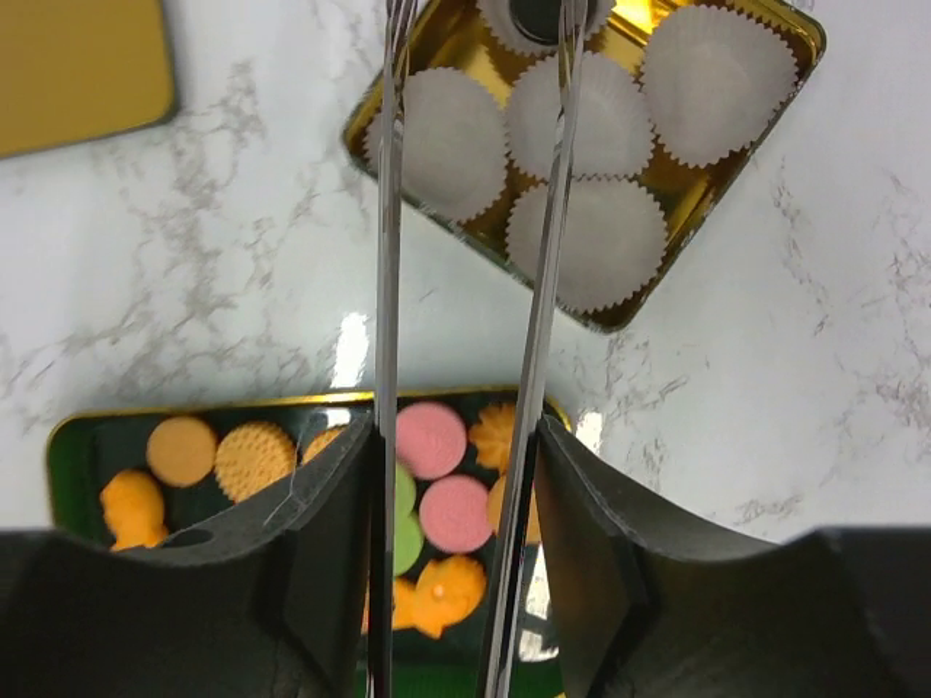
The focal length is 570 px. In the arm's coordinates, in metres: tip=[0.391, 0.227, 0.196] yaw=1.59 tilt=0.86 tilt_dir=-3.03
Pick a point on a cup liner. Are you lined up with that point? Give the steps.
Cup liner: at (616, 226)
Going straight down, the gripper lands at: (491, 384)
Gap right in the picture ≈ 0.065 m
Gap up in the picture ≈ 0.082 m
Picture right, in the arm's axes = (cos(yaw), sin(yaw)) = (cos(1.59), sin(1.59)) = (-0.019, 1.000)
Picture up, in the arm's axes = (-sin(yaw), cos(yaw)) = (-1.000, -0.019)
Move = gap right × picture right + gap up × picture up = 0.065 × (-0.019, 1.000) + 0.082 × (-1.000, -0.019) = (-0.083, 0.063) m
New position = tip + move = (0.391, 0.227) + (-0.083, 0.063) = (0.308, 0.290) m
Length of the move = √((-0.083)² + 0.063²) = 0.104 m
Lined up (within 0.02 m)? 0.104 ≥ 0.02, so no
